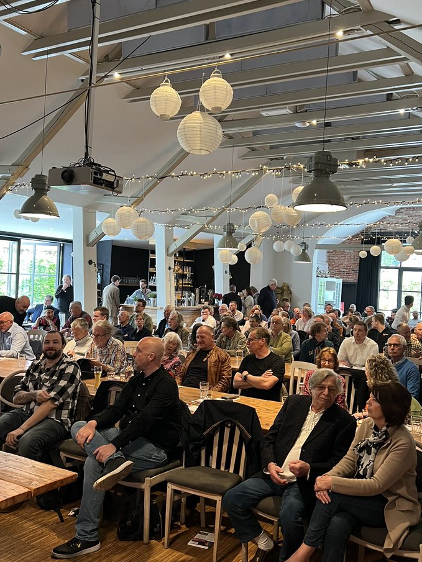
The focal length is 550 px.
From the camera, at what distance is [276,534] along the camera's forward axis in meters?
3.42

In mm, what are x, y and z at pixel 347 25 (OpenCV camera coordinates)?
(1315, -2455, 5279)

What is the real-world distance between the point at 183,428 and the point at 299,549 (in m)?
1.12

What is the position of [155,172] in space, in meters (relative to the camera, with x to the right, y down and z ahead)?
(-1.13, -2.21, 11.30)

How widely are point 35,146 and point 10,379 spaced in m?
4.89

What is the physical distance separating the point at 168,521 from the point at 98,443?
0.69m

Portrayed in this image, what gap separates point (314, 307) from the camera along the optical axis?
18.4 metres

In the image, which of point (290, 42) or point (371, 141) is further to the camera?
point (371, 141)

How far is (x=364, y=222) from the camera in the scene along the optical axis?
1775 centimetres

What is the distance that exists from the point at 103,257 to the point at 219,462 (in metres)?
13.5

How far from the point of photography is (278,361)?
498 centimetres

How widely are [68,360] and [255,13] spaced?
4305mm

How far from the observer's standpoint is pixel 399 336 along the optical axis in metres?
5.01

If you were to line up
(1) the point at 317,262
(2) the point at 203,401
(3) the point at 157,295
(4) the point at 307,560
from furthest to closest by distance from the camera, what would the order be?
(1) the point at 317,262
(3) the point at 157,295
(2) the point at 203,401
(4) the point at 307,560

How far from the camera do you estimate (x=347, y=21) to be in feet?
17.4

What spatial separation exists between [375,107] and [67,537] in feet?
23.2

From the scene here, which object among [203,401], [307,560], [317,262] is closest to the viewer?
[307,560]

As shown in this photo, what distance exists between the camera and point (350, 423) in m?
3.28

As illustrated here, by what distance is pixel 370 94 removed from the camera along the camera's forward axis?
722cm

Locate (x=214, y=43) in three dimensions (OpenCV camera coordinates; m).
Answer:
(0.04, -2.79, 6.46)

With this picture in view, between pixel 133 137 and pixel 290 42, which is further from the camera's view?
pixel 133 137

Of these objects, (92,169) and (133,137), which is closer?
(92,169)

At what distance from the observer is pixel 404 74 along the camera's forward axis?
7106 mm
